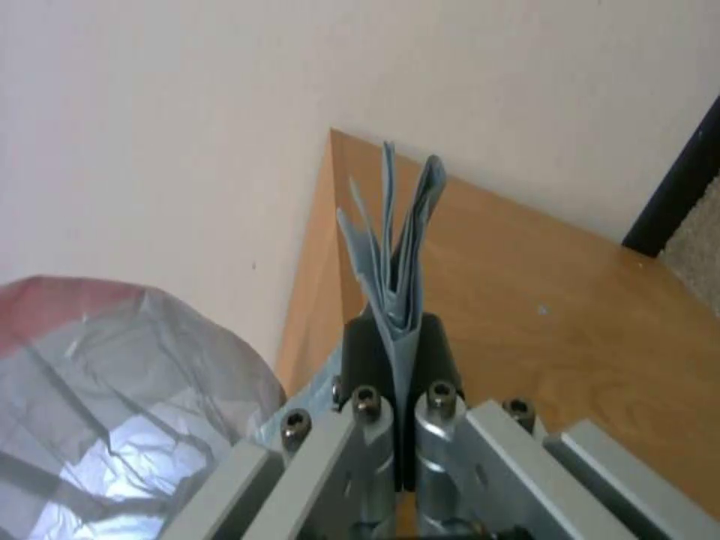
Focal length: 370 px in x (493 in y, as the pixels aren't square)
1. Give an estimate of the distance between the spot at [658, 34] and the spot at [160, 181]. Give it in centimeters.
The distance is about 53.2 cm.
2. I'd like the distance from the camera to the spot at [127, 25]. Give it in centimeters.
The camera is 31.8 cm from the spot at [127, 25].
3. the depth at the spot at [658, 67]? Give it in centimeters.
38.9 cm, roughly.
4. What depth would a depth sensor at the camera report for the spot at [642, 326]? Give it in centimeters.
I'd estimate 30.9 cm.
5. How far does the spot at [658, 67] sit from the spot at [691, 97]? Give it in centimeters.
It comes to 5.7 cm.
